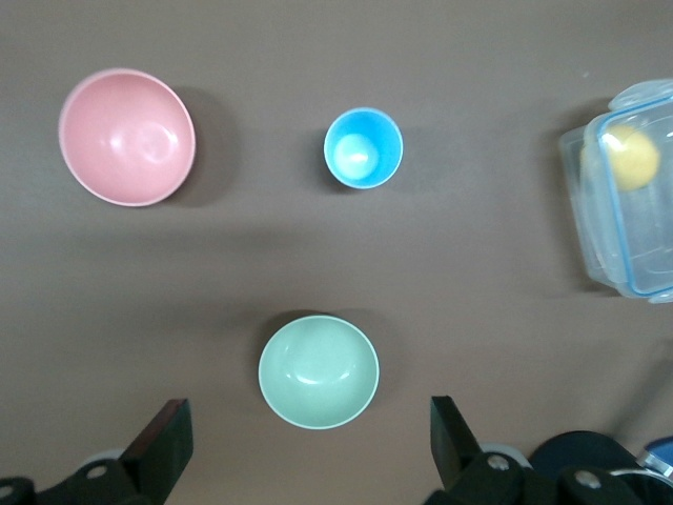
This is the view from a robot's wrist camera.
Test: the green bowl @ (319, 363) width greater than 7.3 centimeters? Return a boolean.
=> true
Range to the blue bowl @ (363, 139)?
=> Looks like 45.8 centimeters.
What's the camera depth reading for the green bowl @ (319, 363)?
=> Somewhere near 50.0 centimeters.
